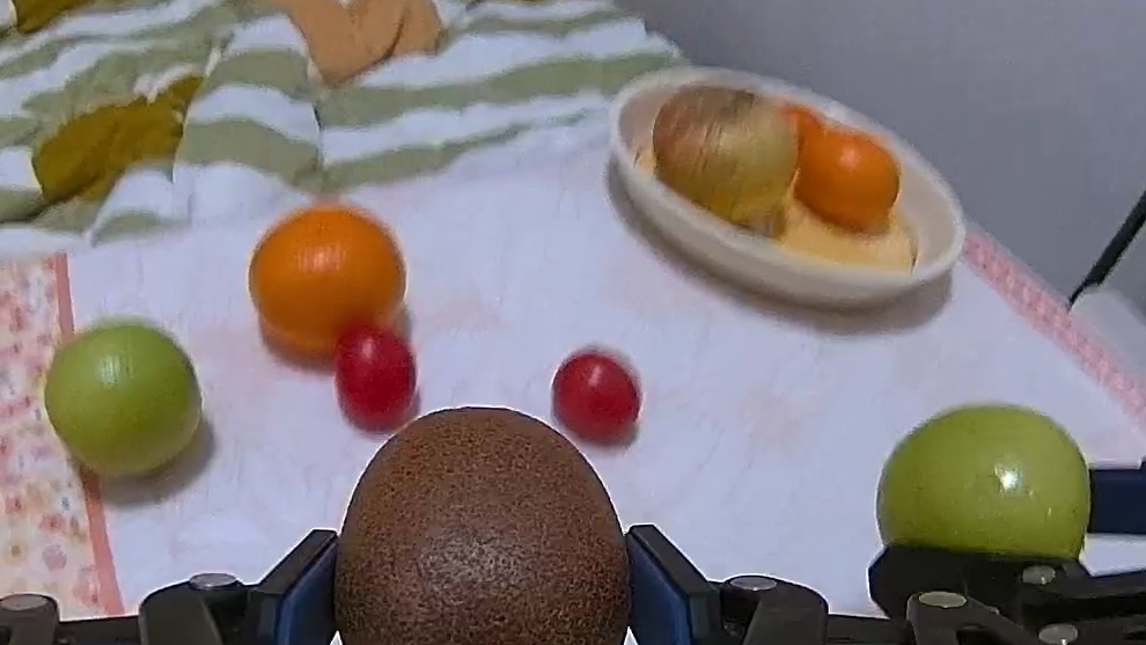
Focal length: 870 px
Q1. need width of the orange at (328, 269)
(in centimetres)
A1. 5.6 centimetres

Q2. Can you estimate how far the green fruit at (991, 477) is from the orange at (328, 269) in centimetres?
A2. 22.4 centimetres

